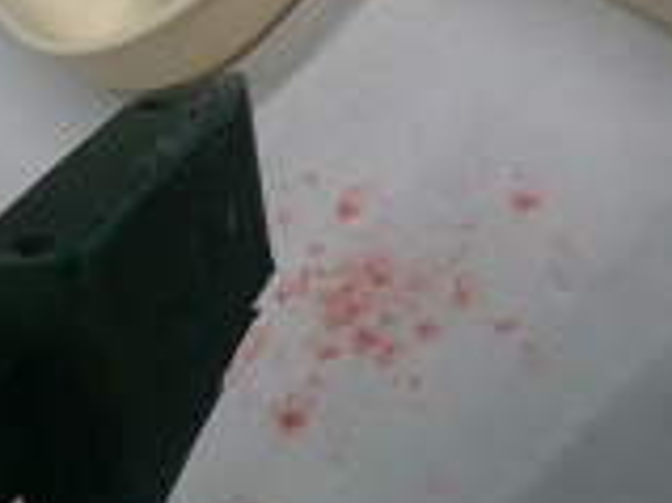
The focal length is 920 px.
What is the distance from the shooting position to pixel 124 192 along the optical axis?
84mm

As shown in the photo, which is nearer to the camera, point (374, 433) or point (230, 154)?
point (230, 154)

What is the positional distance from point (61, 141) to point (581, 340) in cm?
12.1

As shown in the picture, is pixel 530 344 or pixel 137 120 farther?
pixel 530 344

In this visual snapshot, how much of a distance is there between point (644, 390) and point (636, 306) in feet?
0.042

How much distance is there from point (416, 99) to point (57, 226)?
0.095 metres

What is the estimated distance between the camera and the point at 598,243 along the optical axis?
0.137 metres

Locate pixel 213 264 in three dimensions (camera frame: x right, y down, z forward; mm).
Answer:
(-12, 1, 99)

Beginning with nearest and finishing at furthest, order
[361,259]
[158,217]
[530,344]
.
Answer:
[158,217], [530,344], [361,259]

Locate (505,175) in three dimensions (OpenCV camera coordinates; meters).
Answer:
(0.028, -0.013, 0.150)

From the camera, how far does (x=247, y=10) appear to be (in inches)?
7.18

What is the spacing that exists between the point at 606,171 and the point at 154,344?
8.2 centimetres

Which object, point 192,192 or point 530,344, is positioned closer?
point 192,192

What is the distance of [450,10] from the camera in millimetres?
169

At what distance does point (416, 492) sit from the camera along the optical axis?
13.8cm

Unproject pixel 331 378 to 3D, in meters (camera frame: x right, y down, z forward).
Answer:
(0.000, 0.020, 0.152)

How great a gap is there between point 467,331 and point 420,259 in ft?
0.051

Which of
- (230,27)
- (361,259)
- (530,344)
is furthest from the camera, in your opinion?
(230,27)

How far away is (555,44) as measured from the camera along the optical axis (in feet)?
0.507

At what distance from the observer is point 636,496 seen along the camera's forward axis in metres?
0.122

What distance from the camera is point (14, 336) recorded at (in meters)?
0.079

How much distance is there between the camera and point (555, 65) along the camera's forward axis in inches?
6.03

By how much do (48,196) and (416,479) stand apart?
7.4 cm
